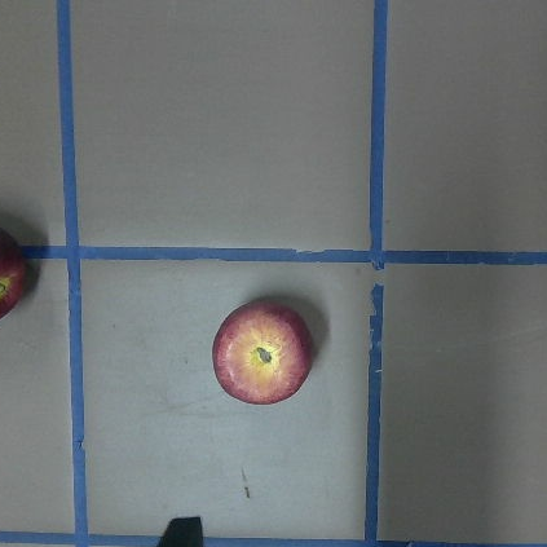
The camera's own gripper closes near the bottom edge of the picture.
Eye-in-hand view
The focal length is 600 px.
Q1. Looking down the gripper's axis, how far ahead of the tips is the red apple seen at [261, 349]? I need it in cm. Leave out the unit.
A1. 26.3

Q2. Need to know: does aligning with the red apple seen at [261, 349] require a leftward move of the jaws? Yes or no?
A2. yes

